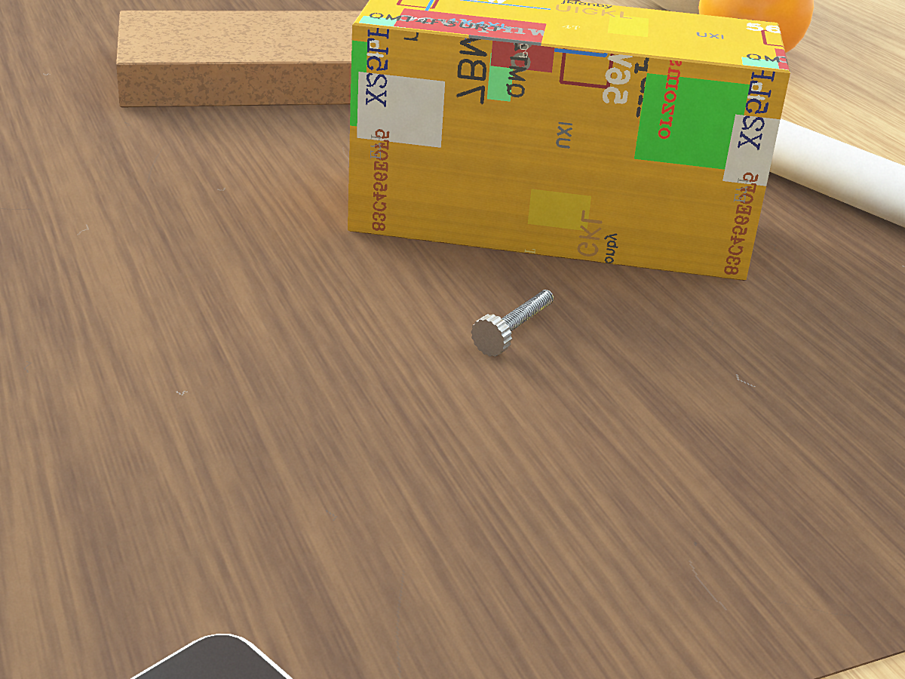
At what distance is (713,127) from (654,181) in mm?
31

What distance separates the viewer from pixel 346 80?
0.64 m

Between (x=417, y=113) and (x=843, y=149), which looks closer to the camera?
(x=417, y=113)

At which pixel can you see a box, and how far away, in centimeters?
(234,58), 62.5 centimeters

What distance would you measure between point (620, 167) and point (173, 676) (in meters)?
0.27

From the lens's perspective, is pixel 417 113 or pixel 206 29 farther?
pixel 206 29

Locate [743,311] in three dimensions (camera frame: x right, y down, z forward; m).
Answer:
(0.112, -0.011, 0.489)

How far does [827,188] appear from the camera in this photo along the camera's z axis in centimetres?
57.2

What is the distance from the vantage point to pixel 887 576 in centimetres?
36.4

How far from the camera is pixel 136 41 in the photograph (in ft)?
2.09

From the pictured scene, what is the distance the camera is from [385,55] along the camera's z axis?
1.583 ft

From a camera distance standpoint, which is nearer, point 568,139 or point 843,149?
point 568,139

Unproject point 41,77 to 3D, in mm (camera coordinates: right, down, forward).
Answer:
(-210, -134, 649)

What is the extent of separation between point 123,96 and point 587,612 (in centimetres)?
39.0

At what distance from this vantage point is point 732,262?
1.660 ft

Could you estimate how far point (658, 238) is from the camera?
50.5cm

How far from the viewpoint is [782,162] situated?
58.5 centimetres

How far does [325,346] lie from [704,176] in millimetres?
162
